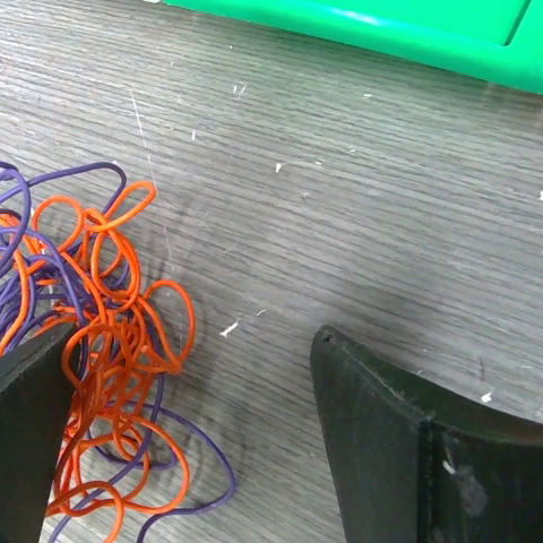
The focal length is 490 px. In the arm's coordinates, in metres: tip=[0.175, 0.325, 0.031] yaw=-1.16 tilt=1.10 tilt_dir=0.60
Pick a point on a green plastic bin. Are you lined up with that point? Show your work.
Green plastic bin: at (511, 42)
Spot straight below the gripper: (211, 340)
Gap right in the image ≈ 0.089 m
Gap up in the image ≈ 0.065 m
Image right, in the arm's axes = (cos(yaw), sin(yaw)) = (cos(-1.16), sin(-1.16)) = (0.399, -0.917)
Image up, in the arm's axes = (-sin(yaw), cos(yaw)) = (0.917, 0.399)
Move = gap right × image right + gap up × image up = 0.089 × (0.399, -0.917) + 0.065 × (0.917, 0.399) = (0.095, -0.056) m
Goal = tip + move = (0.175, 0.325) + (0.095, -0.056) = (0.270, 0.269) m
Distance to move = √(0.095² + (-0.056)²) = 0.110 m
Lined up (within 0.02 m)? 0.110 ≥ 0.02, so no
